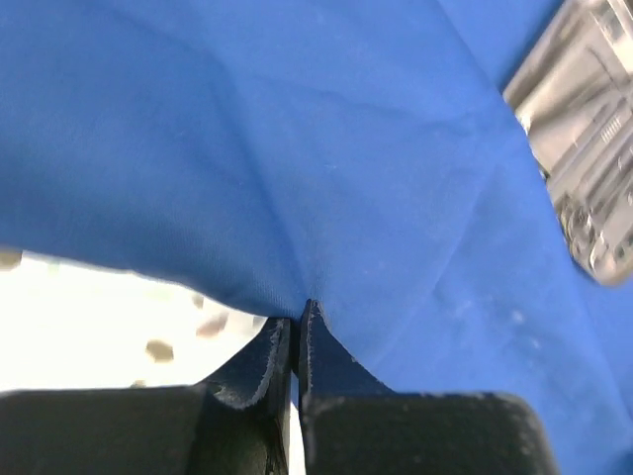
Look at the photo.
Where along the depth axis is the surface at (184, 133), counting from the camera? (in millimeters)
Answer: ~203 mm
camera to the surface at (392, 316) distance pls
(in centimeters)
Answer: ~27.2 cm
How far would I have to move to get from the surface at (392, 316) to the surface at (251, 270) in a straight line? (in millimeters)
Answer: ~111 mm
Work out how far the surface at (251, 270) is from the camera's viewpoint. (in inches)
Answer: ~8.5 in
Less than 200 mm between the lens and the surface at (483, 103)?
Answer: no
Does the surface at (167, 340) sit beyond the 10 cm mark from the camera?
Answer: yes
